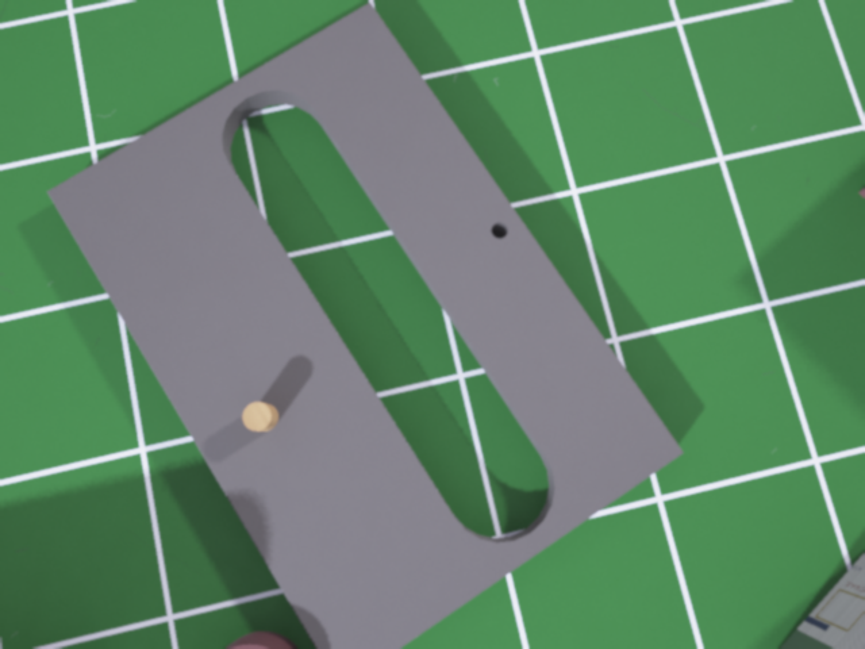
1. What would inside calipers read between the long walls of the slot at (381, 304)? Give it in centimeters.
around 3.8 cm
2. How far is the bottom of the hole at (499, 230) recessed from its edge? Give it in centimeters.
around 1.0 cm
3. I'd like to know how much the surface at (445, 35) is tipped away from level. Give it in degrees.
around 0 deg
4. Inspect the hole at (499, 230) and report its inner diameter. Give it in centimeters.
around 0.6 cm
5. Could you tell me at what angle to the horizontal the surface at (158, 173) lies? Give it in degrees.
around 0 deg
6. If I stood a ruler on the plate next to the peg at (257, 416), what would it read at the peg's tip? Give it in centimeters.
around 1.2 cm
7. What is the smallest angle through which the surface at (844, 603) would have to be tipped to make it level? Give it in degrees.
around 90 deg
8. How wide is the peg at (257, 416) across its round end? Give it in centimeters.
around 1.0 cm
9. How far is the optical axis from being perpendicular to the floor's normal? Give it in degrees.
around 81 deg
